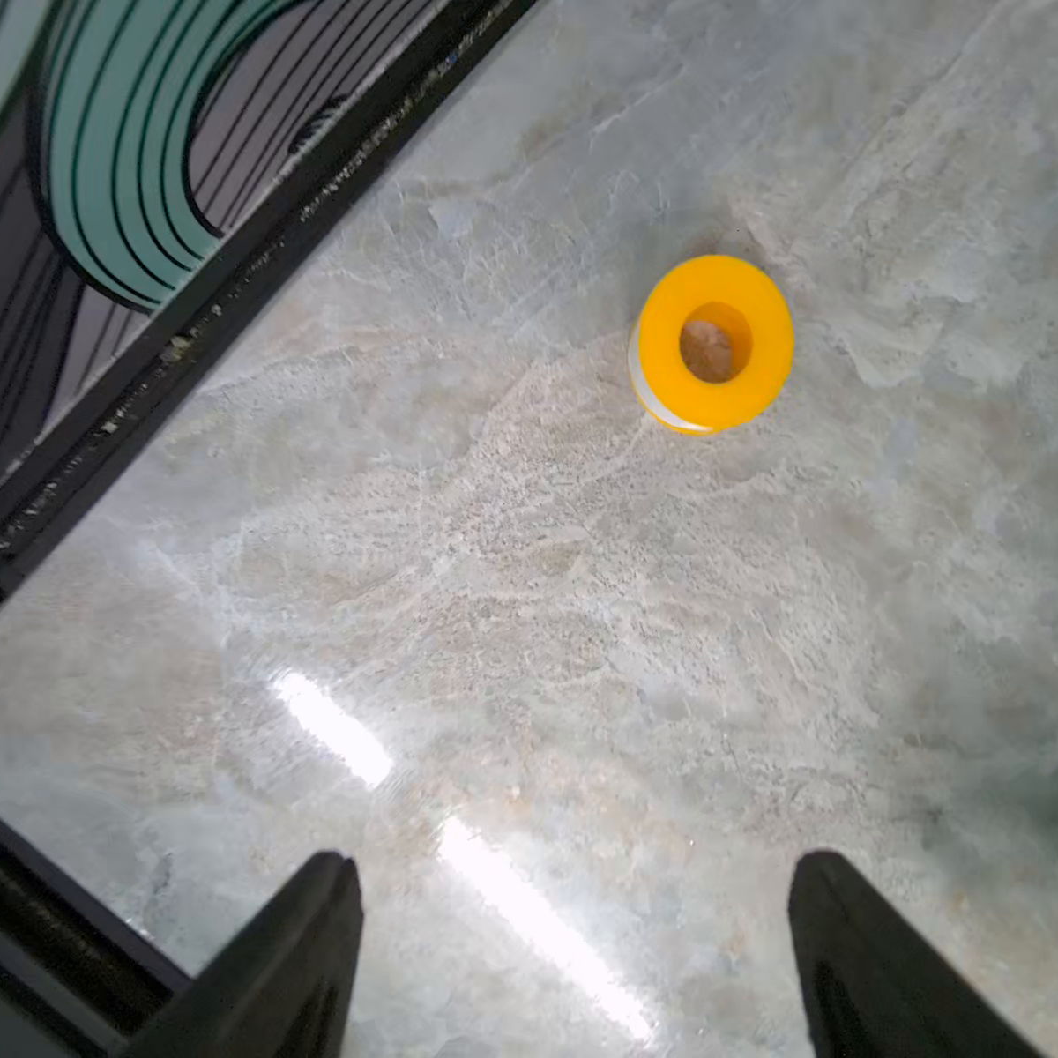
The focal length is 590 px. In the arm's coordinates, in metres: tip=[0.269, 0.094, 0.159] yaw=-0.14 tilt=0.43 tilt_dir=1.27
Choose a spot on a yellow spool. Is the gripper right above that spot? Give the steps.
Yellow spool: at (718, 292)
Going straight down, the gripper lands at: (548, 642)
Error right in the picture ≈ 0.065 m
Error up in the picture ≈ 0.132 m
Picture right, in the arm's axes = (cos(yaw), sin(yaw)) = (cos(-0.14), sin(-0.14)) = (0.990, -0.140)
Picture up, in the arm's axes = (-sin(yaw), cos(yaw)) = (0.140, 0.990)
Move = error right × picture right + error up × picture up = 0.065 × (0.990, -0.140) + 0.132 × (0.140, 0.990) = (0.083, 0.122) m
New position = tip + move = (0.269, 0.094) + (0.083, 0.122) = (0.352, 0.216) m
Distance to move = √(0.083² + 0.122²) = 0.148 m
Lined up (within 0.02 m)? 0.148 ≥ 0.02, so no
